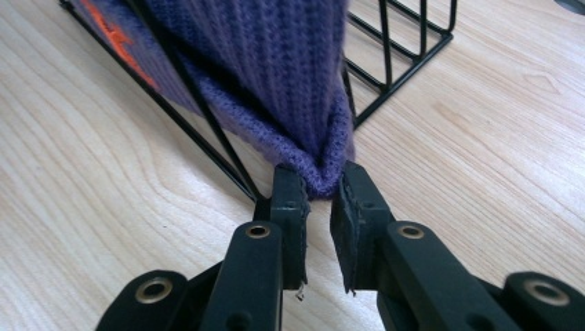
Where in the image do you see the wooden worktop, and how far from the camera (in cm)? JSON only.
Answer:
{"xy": [90, 228], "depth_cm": 13.5}

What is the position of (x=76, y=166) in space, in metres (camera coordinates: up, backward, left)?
(-0.001, -0.147, 0.106)

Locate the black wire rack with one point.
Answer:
(407, 73)

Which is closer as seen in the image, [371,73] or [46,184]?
[46,184]

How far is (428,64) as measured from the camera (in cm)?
17.9

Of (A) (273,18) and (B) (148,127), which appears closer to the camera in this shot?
(A) (273,18)

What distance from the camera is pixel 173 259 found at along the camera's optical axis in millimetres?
130

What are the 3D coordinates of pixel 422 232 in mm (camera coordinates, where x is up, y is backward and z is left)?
(-15, -66, -29)

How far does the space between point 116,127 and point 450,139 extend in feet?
0.577

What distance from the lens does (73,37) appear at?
0.599ft

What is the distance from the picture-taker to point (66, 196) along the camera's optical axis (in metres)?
0.140

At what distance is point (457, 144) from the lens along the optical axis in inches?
6.16

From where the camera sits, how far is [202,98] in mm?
86

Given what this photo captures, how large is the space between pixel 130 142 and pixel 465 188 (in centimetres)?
17.0

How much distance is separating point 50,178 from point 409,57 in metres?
0.203

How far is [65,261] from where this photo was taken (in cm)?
12.9

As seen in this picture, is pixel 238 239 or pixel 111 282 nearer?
pixel 238 239

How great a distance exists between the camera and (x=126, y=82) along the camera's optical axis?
0.169 metres

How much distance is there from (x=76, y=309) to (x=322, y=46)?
139mm

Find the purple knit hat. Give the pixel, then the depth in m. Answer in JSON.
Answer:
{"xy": [276, 76], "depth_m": 0.071}
